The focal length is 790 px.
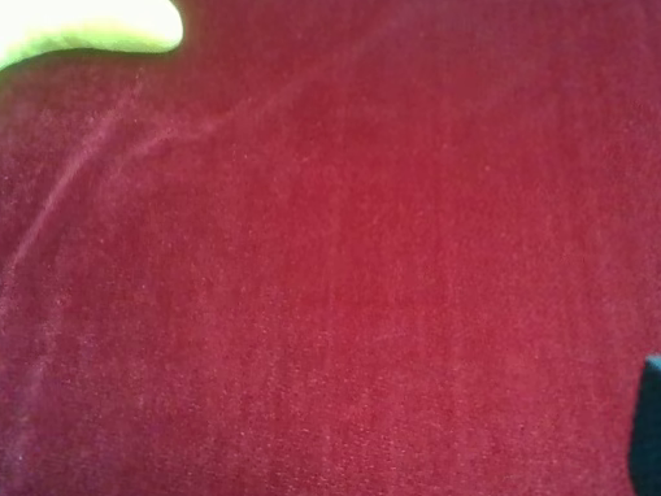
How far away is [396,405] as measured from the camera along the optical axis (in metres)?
0.370

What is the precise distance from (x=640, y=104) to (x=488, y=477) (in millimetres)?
250

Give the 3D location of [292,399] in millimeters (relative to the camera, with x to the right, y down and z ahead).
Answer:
(-18, 71, 376)

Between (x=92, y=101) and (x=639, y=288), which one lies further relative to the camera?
(x=92, y=101)

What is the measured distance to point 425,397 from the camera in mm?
371

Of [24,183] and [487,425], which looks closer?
[487,425]

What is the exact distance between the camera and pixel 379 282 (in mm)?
411

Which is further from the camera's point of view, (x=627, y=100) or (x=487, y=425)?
(x=627, y=100)

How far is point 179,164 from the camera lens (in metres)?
0.468

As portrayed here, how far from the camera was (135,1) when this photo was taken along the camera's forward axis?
1.648 ft

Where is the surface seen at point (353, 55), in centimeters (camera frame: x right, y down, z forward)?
(1.5, -12.3, 51.1)

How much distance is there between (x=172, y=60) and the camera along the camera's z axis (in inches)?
20.43

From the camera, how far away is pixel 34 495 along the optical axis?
0.359m

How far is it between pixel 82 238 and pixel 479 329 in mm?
219

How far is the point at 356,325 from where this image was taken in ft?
1.301

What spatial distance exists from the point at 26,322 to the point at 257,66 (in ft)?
0.692

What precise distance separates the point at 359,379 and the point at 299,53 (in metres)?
0.234

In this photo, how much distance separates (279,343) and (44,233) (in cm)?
15.1

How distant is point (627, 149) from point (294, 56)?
213mm

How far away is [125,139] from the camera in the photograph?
0.481 m

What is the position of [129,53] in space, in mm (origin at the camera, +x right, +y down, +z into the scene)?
(-130, -125, 525)
